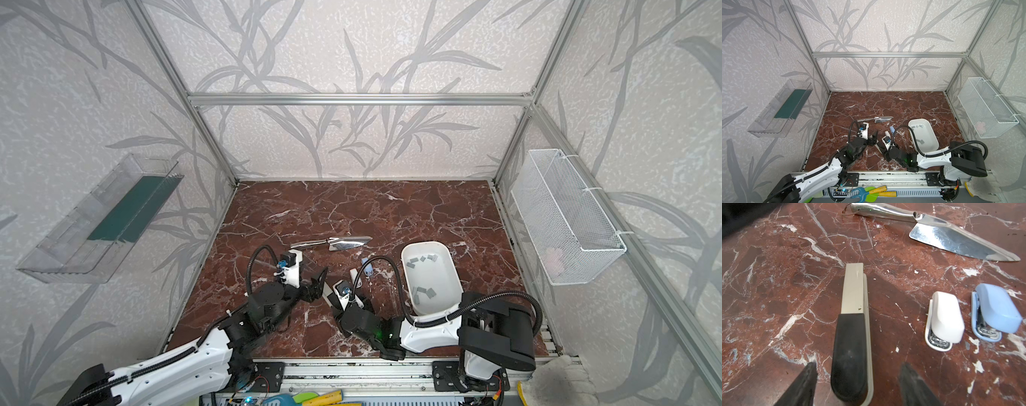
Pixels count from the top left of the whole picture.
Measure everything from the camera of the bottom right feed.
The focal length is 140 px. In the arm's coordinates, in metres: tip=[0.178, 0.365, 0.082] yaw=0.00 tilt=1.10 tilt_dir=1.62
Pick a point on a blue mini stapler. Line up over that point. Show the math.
Blue mini stapler: at (998, 308)
Where the gripper would land: (855, 370)
Error right in the image ≈ 0.142 m
Error up in the image ≈ 0.052 m
Image right, in the arm's axes = (cos(yaw), sin(yaw)) = (cos(0.00), sin(0.00)) = (1.000, 0.000)
Image up, in the arm's axes = (-sin(yaw), cos(yaw)) = (0.000, 1.000)
Move = error right · image right + error up · image up = 0.142 · (1.000, 0.000) + 0.052 · (0.000, 1.000) = (0.142, 0.052) m
Target = tip + move = (0.178, 0.365) + (0.142, 0.052) = (0.320, 0.417) m
Distance to move = √(0.142² + 0.052²) = 0.151 m
Lined up before moving (within 0.02 m)? 0.151 ≥ 0.02, so no
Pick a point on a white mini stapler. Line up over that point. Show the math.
White mini stapler: at (944, 321)
Where the gripper would land: (855, 370)
Error right in the image ≈ 0.085 m
Error up in the image ≈ 0.041 m
Image right, in the arm's axes = (cos(yaw), sin(yaw)) = (cos(0.00), sin(0.00)) = (1.000, 0.000)
Image up, in the arm's axes = (-sin(yaw), cos(yaw)) = (0.000, 1.000)
Move = error right · image right + error up · image up = 0.085 · (1.000, 0.000) + 0.041 · (0.000, 1.000) = (0.085, 0.041) m
Target = tip + move = (0.178, 0.365) + (0.085, 0.041) = (0.263, 0.406) m
Distance to move = √(0.085² + 0.041²) = 0.094 m
Lined up before moving (within 0.02 m)? 0.094 ≥ 0.02, so no
